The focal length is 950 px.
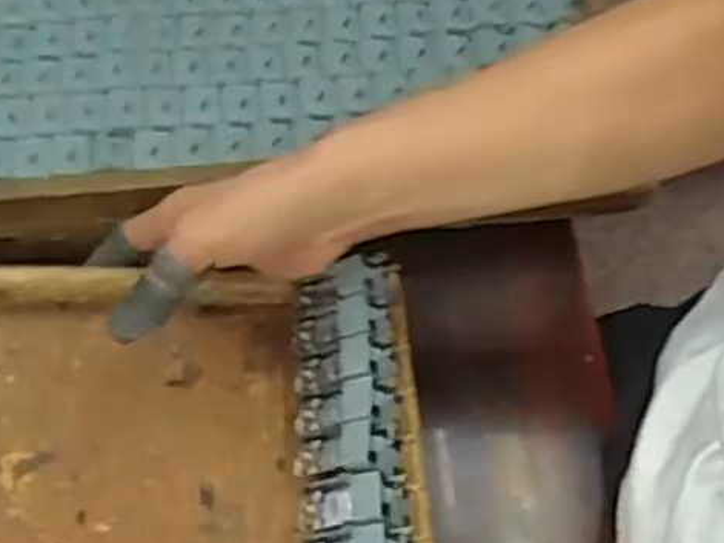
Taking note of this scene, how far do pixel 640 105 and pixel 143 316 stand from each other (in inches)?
9.71

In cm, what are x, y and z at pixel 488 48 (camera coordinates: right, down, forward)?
(7.6, -13.9, 60.0)

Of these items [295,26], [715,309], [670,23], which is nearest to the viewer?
[670,23]

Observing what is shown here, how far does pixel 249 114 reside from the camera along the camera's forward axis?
0.560m

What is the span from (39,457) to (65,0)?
29.7 centimetres

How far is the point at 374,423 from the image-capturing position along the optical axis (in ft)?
1.532

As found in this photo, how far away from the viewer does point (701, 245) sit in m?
0.815

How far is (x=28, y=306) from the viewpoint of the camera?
1.726 ft

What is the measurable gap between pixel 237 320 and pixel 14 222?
142mm

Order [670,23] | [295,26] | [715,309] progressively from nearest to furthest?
[670,23] → [715,309] → [295,26]

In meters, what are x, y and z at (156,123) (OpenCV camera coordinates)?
(-0.124, -0.088, 0.553)

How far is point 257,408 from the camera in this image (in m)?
0.519

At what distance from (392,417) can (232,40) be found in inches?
10.39

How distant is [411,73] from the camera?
0.584m

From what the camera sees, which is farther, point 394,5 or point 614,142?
point 394,5

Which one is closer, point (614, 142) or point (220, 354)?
point (614, 142)

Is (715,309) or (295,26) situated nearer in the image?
(715,309)

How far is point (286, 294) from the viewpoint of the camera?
0.549m

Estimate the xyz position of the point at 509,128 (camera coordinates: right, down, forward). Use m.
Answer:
(0.064, -0.065, 0.439)

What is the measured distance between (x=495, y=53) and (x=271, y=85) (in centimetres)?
14.2

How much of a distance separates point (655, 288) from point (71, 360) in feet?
1.671

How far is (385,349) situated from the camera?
1.614ft

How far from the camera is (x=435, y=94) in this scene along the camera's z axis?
446 mm
